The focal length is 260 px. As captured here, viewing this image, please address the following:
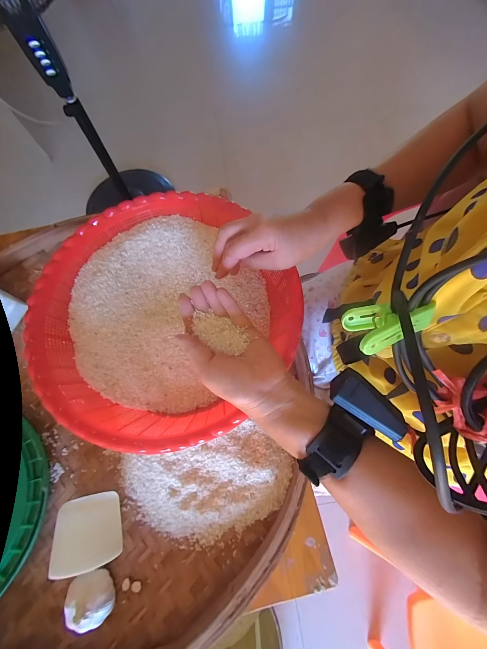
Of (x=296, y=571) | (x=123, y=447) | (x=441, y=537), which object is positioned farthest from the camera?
(x=296, y=571)

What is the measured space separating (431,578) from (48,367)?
0.444 m

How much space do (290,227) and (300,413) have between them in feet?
0.666

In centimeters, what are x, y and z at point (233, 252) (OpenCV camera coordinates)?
(-1.1, -8.3, 30.2)

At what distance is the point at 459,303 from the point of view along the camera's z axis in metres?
0.163

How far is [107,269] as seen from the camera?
397mm

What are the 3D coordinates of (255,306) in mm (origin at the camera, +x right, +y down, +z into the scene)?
(19, -29, 418)

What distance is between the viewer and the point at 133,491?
1.273ft

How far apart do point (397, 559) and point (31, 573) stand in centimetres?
47.4

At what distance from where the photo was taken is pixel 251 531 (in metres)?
0.374

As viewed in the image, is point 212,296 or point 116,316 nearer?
point 212,296

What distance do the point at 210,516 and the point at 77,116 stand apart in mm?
1199

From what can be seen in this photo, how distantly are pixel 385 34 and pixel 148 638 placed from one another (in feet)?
3.858

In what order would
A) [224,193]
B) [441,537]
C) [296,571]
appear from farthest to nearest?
[224,193] > [296,571] > [441,537]

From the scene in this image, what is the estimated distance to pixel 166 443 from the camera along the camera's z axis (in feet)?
0.941

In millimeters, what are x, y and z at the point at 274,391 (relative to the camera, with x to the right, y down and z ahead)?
(30, 65, 254)

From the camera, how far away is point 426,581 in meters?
0.199

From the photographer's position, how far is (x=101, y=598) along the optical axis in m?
0.329

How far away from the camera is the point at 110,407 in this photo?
0.362 meters

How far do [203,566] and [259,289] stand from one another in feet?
1.325

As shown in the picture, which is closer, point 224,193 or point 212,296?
point 212,296

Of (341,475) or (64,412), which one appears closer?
(341,475)

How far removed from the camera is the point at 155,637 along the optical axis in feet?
1.118
